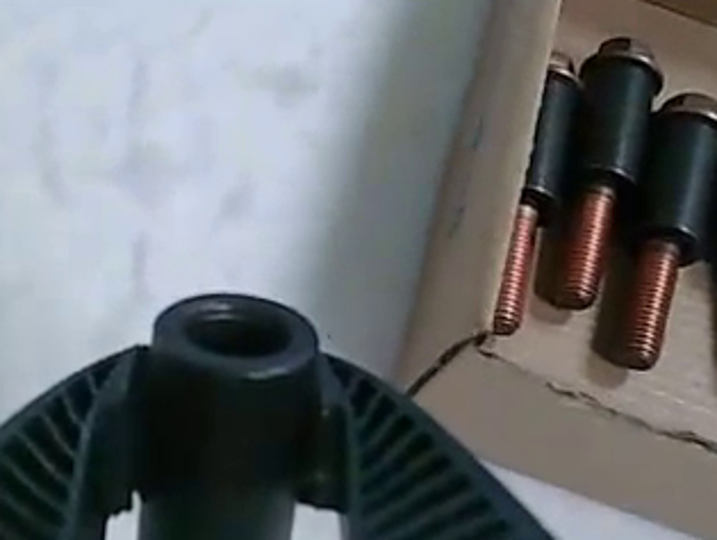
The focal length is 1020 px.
[INFO] farther of point (663,222) and the black sleeve @ (215,461): point (663,222)
[INFO] extra depth of point (73,17) over point (208,486): 12.8 cm
[INFO] point (408,440) depth: 11.4 cm
